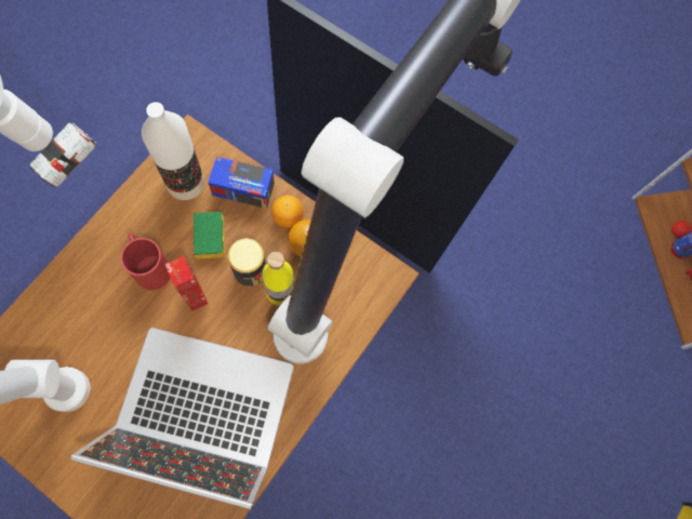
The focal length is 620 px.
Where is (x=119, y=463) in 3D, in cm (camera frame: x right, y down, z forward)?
(-39.2, 35.2, 105.3)

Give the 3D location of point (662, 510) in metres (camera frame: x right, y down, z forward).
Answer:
(1.036, 0.825, 2.089)

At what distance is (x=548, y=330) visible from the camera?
2.256 metres

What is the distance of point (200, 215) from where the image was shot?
135.8cm

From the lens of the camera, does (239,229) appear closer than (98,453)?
No

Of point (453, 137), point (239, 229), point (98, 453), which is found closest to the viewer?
point (98, 453)

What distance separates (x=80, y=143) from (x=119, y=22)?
5.294ft

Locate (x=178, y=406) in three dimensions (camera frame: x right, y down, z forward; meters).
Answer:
(-0.341, 0.299, 1.248)

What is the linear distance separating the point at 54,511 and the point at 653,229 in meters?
2.330

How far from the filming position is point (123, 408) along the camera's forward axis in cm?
124.0

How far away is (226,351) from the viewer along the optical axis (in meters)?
1.290

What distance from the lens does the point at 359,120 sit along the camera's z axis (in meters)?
0.771

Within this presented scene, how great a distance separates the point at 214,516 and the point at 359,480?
93.1 centimetres

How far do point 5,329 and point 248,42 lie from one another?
1.680 meters

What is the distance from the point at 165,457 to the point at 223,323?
11.99 inches

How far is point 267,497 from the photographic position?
201.5 centimetres

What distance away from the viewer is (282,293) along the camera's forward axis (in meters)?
1.250

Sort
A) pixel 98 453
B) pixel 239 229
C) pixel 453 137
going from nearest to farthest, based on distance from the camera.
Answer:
pixel 98 453, pixel 239 229, pixel 453 137

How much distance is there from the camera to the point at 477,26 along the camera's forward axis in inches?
33.76

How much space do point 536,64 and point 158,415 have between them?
212.4 centimetres

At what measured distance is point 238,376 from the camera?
127.6cm
